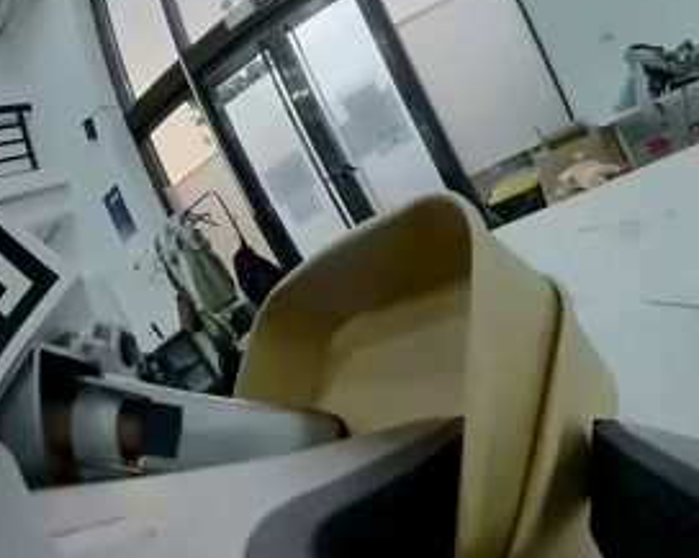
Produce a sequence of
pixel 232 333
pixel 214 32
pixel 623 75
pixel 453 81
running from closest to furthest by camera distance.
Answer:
1. pixel 623 75
2. pixel 453 81
3. pixel 214 32
4. pixel 232 333

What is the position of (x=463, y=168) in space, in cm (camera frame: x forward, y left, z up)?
(263.5, -76.8, 78.9)

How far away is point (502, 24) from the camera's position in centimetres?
216.8

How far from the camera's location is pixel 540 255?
356 mm

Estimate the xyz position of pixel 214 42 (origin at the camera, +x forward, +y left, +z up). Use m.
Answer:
(3.055, 1.222, 1.812)

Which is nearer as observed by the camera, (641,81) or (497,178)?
(641,81)

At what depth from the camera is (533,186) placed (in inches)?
82.60

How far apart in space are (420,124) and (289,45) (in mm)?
1216

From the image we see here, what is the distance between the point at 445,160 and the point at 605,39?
4.466 feet

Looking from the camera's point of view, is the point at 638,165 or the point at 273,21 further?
the point at 273,21

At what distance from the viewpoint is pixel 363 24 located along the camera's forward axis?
2559 mm

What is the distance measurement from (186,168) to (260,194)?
2.820ft

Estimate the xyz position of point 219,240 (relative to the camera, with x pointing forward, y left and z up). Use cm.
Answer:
(369.2, 114.8, 32.0)

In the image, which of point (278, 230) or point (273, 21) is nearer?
point (273, 21)

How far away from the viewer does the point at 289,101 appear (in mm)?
3009

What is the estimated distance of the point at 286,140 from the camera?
3.148 m

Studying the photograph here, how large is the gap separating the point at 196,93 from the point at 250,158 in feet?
2.334

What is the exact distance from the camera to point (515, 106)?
233.0 cm

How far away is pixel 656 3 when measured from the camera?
1481 mm

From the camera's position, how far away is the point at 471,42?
2.306 metres

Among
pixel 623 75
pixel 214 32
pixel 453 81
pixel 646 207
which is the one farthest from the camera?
pixel 214 32

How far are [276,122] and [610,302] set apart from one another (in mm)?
3257

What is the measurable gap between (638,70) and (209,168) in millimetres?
3390
